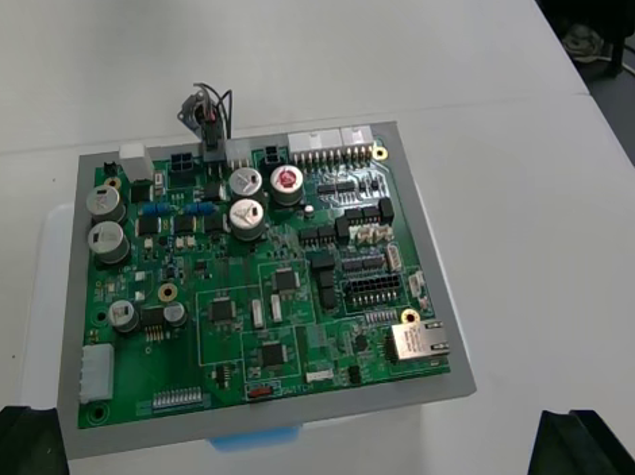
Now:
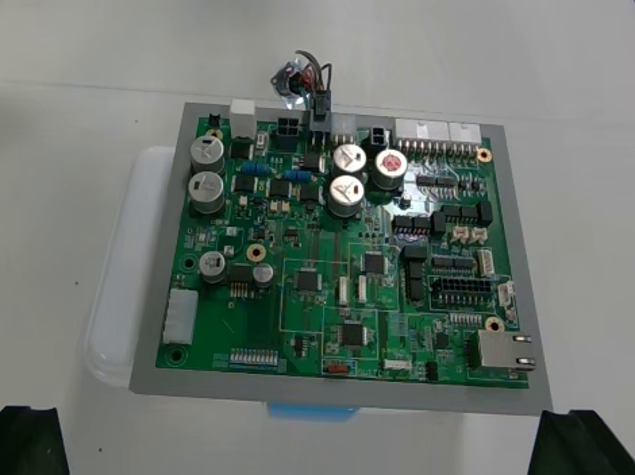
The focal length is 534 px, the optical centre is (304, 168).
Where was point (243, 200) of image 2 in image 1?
[149, 242]
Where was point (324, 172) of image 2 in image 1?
[226, 199]
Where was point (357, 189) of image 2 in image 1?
[256, 211]
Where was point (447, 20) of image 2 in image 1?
[348, 26]
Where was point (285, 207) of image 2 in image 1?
[191, 241]
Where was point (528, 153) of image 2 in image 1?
[444, 139]
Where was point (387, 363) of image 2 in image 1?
[309, 376]
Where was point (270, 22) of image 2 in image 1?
[175, 57]
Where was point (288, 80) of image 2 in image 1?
[194, 113]
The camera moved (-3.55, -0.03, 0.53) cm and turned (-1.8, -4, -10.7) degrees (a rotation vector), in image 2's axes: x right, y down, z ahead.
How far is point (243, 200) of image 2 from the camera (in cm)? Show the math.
In image 1: (149, 242)
Lens distortion: small
With the camera's turn undone = (149, 242) rotated by (1.8, 4, 10.7) degrees = (180, 198)
Disparity in x = 180 − 243 = -63 px
Pixels from centre = 180 − 304 = -124 px
Depth = (focal length × move right − pixels from centre × move ahead) / disparity = (534 × (-3.55) − (-124) × 0.53) / (-63) = (-1895.7 − (-65.72)) / (-63) = -1829.98 / (-63) = 29.0 cm
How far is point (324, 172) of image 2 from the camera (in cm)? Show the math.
In image 1: (226, 199)
Lens distortion: small
With the camera's turn undone = (226, 199) rotated by (1.8, 4, 10.7) degrees = (261, 171)
Disparity in x = 261 − 324 = -63 px
Pixels from centre = 261 − 304 = -43 px
Depth = (focal length × move right − pixels from centre × move ahead) / disparity = (534 × (-3.55) − (-43) × 0.53) / (-63) = (-1895.7 − (-22.79)) / (-63) = -1872.91 / (-63) = 29.7 cm
